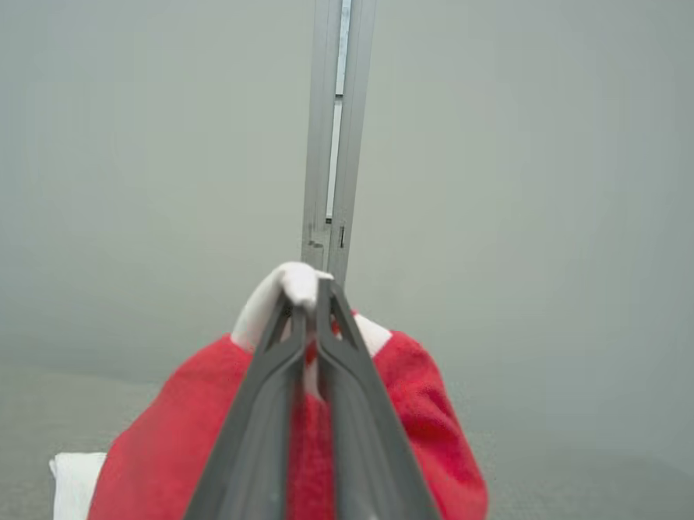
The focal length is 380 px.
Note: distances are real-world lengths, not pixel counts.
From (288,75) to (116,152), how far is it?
0.302m

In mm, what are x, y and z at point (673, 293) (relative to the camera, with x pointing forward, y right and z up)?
(606, 471, -49)

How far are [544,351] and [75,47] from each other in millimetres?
862

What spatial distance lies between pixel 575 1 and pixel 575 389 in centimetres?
55.9

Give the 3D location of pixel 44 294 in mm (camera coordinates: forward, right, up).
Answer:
(662, -577, -67)

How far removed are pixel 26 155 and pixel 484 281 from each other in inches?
30.72

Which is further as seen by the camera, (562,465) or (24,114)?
(24,114)

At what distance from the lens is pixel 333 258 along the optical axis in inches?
24.52

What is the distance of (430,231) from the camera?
1.981 ft

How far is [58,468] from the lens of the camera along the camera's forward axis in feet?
0.879

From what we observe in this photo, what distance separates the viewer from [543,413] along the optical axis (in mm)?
676

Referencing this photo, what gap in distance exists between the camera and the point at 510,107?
54.4 cm

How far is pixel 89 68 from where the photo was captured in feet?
1.744

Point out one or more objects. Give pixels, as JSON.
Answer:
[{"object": "cloth", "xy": [149, 457]}]

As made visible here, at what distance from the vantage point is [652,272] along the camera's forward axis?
60.0cm

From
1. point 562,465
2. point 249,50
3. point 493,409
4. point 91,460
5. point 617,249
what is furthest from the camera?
point 493,409

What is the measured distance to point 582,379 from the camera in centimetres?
65.4

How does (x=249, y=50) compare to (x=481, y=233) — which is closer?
(x=249, y=50)
